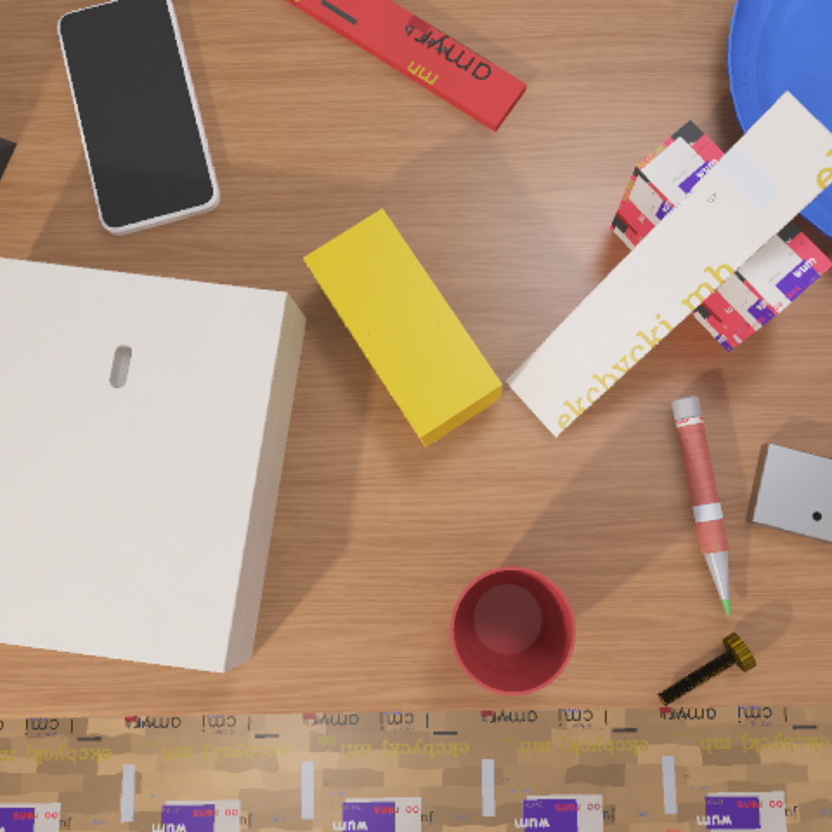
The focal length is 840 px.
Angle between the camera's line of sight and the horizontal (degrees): 80°
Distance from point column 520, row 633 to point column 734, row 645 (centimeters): 11 centimeters
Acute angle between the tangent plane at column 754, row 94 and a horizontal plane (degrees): 23°
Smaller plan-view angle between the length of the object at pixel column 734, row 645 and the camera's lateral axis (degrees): 30°
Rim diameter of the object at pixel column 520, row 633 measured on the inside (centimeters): 5 centimeters
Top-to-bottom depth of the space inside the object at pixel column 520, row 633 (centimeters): 6 centimeters
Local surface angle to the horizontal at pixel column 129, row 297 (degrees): 0°
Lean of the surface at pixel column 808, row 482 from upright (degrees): 90°
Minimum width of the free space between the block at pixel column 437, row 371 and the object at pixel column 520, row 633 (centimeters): 7 centimeters
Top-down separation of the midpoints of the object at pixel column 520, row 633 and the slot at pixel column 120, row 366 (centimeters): 23 centimeters
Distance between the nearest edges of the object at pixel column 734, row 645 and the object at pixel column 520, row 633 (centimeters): 6 centimeters
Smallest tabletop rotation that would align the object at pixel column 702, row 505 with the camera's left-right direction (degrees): 81°
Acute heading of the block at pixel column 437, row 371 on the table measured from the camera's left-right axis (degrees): 57°
